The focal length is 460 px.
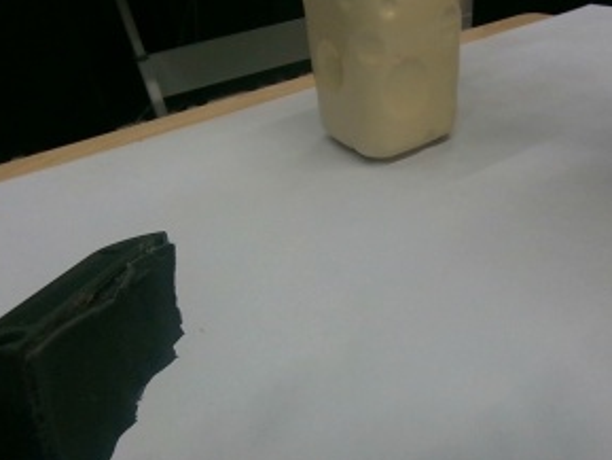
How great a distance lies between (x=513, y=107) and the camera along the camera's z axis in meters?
0.363

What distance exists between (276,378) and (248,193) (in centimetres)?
15.2

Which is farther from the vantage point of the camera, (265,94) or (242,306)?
(265,94)

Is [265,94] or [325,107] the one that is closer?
[325,107]

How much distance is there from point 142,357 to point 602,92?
0.417 metres

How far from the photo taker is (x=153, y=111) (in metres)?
1.690

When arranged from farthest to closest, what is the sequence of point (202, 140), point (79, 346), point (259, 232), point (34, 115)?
1. point (34, 115)
2. point (202, 140)
3. point (259, 232)
4. point (79, 346)

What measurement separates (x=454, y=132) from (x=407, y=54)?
0.296ft

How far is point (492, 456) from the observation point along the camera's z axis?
14.7 centimetres

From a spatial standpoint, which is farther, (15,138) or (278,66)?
(278,66)

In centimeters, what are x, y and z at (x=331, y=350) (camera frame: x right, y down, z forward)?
(1.1, 5.1, 19.5)

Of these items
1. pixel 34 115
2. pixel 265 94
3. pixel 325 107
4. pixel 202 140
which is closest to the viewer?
pixel 325 107

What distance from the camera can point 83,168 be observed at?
0.384 metres

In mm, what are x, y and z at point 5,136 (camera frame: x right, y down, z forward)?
(-968, -302, 1605)

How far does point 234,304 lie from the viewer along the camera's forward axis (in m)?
0.228

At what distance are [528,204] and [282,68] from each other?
1.673 metres

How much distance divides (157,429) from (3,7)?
1.658 metres

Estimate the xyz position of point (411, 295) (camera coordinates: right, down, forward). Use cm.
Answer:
(5.0, 3.1, 21.3)

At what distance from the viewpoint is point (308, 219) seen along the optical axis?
10.92 inches

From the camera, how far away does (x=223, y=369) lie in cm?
19.7

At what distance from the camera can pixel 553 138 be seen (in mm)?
312

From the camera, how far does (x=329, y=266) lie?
24.0 centimetres

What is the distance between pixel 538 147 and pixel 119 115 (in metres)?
1.610
